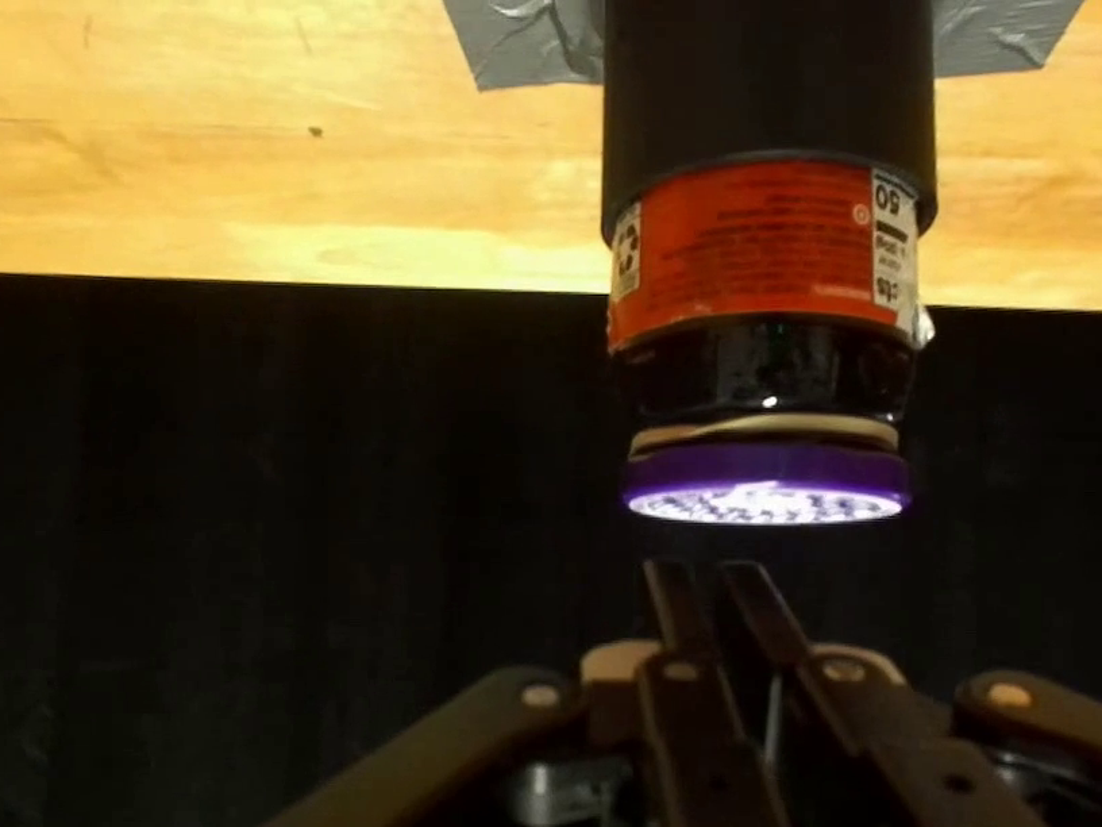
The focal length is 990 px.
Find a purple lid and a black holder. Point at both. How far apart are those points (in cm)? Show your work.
Purple lid: pixel (766, 476), depth ≈ 20.0 cm
Black holder: pixel (766, 81), depth ≈ 20.7 cm
Difference across the image ≈ 8.2 cm
Depth difference = 20.7 - 20.0 = 0.7 cm
Total distance = √(difference across the image² + depth difference²) = √(8.2² + 0.7²) = 8.2 cm
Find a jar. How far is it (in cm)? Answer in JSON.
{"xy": [759, 243], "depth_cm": 20.4}
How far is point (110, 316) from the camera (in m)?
0.715
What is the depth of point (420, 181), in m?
0.372
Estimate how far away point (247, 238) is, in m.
0.431
